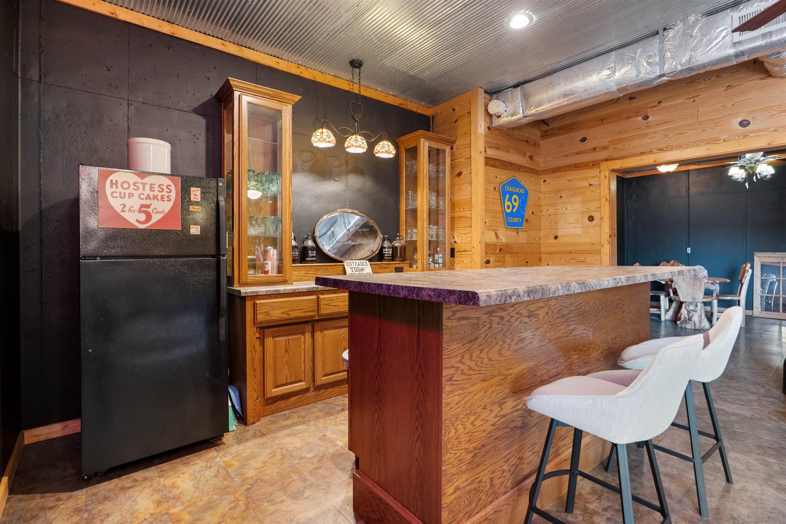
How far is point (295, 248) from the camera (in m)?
3.058
